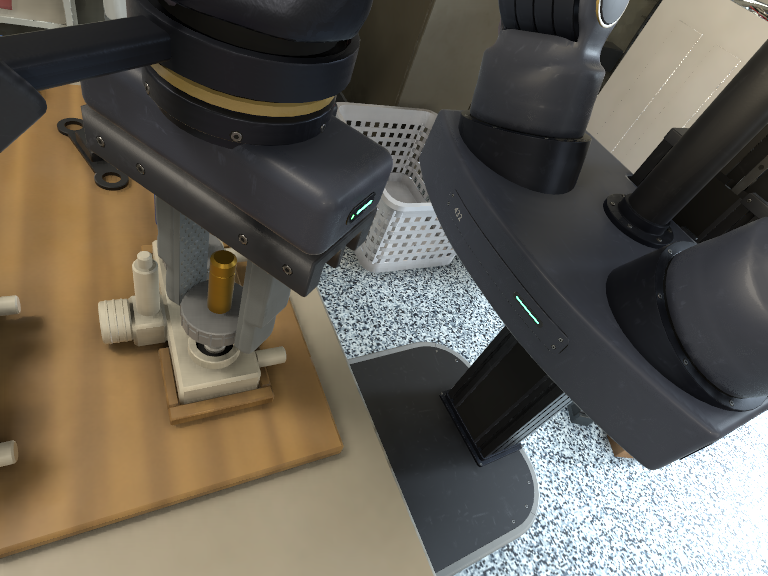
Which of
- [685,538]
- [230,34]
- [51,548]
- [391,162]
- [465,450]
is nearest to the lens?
[230,34]

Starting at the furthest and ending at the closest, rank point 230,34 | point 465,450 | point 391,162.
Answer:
point 465,450 → point 391,162 → point 230,34

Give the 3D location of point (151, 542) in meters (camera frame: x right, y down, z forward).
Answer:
(-0.118, 0.129, 0.239)

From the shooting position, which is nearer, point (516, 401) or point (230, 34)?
point (230, 34)

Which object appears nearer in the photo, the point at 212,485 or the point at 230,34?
the point at 230,34

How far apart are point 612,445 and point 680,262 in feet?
4.202

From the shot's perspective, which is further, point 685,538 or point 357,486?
point 685,538

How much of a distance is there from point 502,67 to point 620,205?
0.212m

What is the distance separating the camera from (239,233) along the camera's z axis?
174 mm

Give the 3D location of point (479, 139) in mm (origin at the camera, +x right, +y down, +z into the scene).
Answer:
(109, -169, 535)

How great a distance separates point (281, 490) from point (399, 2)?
6.051 feet

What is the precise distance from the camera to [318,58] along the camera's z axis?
135 mm

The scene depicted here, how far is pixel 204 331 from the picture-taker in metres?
0.240

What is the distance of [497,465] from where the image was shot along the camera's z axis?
40.43 inches

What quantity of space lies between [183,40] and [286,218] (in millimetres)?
57

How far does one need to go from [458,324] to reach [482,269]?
3.730ft

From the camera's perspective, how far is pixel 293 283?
17.4 cm

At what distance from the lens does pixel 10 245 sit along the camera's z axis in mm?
311

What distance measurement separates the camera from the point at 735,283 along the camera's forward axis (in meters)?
0.356

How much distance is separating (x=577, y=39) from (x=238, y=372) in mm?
469

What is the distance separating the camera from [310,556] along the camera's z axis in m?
0.257

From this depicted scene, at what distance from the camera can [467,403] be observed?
102.7cm

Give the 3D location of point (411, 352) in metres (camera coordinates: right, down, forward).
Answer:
(0.068, 0.159, 1.154)
